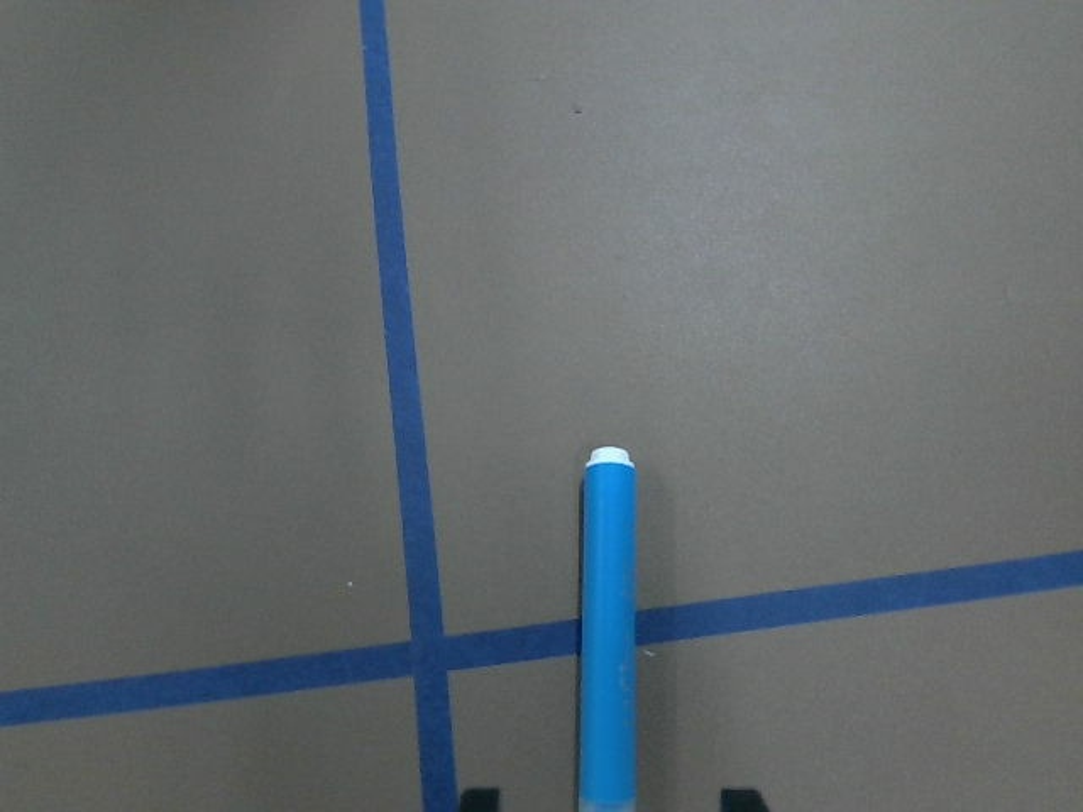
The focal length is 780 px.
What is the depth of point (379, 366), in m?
0.263
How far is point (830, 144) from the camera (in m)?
0.282
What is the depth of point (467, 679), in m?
0.231
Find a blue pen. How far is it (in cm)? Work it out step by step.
Location: (606, 680)
Edge pixels: (582, 629), (633, 629)
Apparent size = 633 - 582 = 51 px
True size ~ 1.5 cm
Distance = focal length * true size / apparent size = 780 * 1.5 / 51 = 22.9 cm
